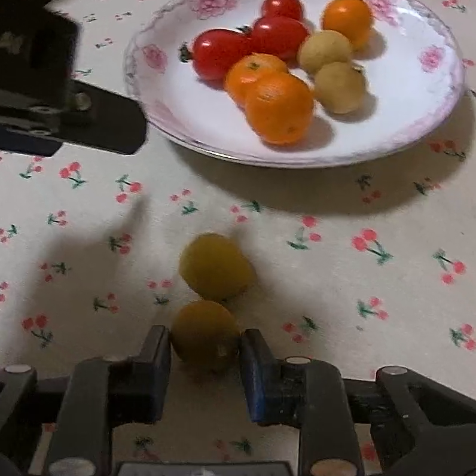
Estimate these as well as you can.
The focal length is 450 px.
Prompt: The white floral plate seen at (412, 63) from the yellowish fruit seen at (213, 266), distance? Report lengths in inches.
Response: 6.6

Prompt: Would a 2.2 inches slot accommodate the yellowish fruit seen at (213, 266) widthwise?
Response: Yes.

Prompt: Can you see whether the yellowish fruit seen at (213, 266) or the white floral plate seen at (412, 63) is farther from the camera?
Response: white floral plate

